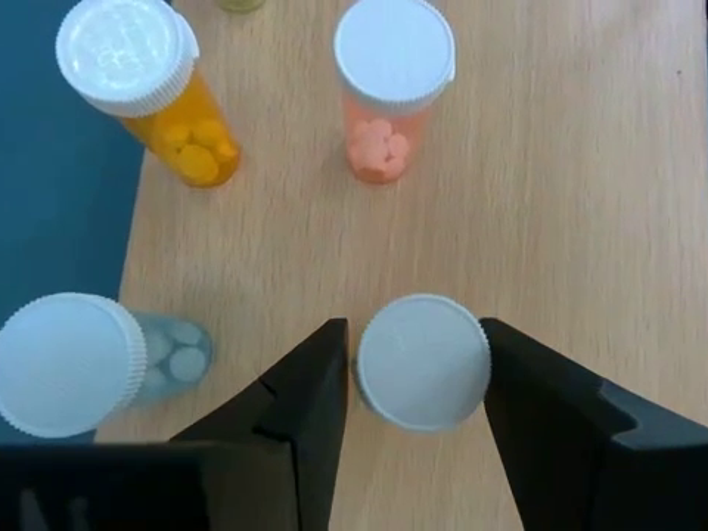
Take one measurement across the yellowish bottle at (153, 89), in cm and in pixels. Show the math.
Physical size ≈ 2.4 cm
Edge pixels: (125, 124), (195, 39)
Size in the image = sqrt((195 - 125)^2 + (124 - 39)^2) = 110 px
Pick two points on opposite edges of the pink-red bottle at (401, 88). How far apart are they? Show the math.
Physical size ≈ 2.4 cm
Edge pixels: (344, 95), (448, 83)
Size in the image = sqrt((448 - 344)^2 + (95 - 83)^2) = 105 px
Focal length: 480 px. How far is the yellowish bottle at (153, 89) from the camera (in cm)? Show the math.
Distance = focal length * physical size / size in the image = 480 * 2.4 / 110 = 10.5 cm
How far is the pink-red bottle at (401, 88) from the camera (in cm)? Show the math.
Distance = focal length * physical size / size in the image = 480 * 2.4 / 105 = 11.0 cm
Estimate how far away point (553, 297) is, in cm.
16.3
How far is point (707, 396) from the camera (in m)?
0.159
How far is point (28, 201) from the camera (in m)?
0.202
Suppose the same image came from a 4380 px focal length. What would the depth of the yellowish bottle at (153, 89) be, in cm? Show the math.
Distance = focal length * physical size / size in the image = 4380 * 2.4 / 110 = 95.6 cm
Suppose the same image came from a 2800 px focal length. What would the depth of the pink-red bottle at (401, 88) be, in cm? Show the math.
Distance = focal length * physical size / size in the image = 2800 * 2.4 / 105 = 64.0 cm
